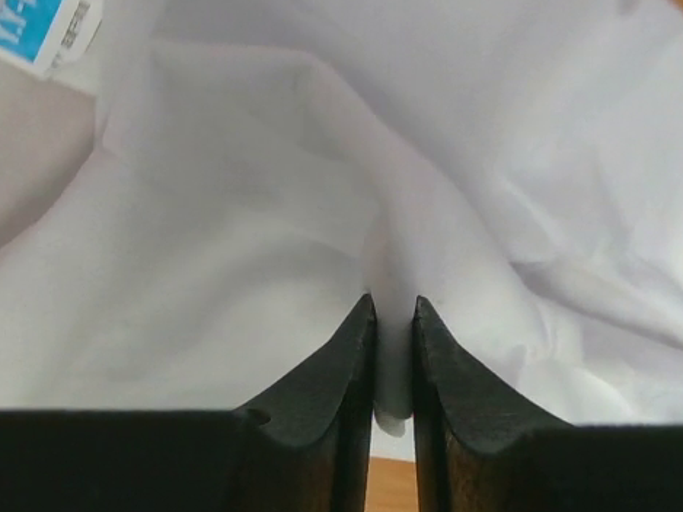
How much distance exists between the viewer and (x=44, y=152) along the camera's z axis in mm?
156

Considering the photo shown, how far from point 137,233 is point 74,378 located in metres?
0.052

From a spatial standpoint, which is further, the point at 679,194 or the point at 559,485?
the point at 679,194

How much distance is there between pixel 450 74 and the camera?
7.28 inches

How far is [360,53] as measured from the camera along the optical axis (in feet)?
0.561

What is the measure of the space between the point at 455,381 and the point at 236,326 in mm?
119

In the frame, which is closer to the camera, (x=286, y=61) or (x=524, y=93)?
(x=286, y=61)

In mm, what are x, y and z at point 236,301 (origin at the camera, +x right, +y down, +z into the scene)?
(-34, 15, 191)

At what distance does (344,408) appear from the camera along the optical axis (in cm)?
8.1

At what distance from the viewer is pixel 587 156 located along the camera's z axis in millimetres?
221

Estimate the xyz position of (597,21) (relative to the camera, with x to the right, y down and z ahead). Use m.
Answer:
(0.091, -0.084, 0.191)

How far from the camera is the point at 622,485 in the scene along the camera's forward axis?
0.030m

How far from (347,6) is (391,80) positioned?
0.027m

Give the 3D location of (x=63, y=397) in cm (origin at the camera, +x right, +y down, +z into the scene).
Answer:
(-8.6, 4.4, 18.5)

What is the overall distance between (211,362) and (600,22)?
0.181m

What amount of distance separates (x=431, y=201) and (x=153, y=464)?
177 mm

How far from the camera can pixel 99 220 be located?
16.4 cm

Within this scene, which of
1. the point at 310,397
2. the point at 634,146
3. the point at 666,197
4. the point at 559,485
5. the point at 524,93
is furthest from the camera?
the point at 666,197

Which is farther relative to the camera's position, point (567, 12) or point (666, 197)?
point (666, 197)

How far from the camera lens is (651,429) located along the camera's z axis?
3.1 cm

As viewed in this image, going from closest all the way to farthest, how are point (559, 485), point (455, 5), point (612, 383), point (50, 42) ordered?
point (559, 485)
point (50, 42)
point (455, 5)
point (612, 383)

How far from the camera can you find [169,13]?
149mm

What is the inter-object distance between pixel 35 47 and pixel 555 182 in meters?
0.179
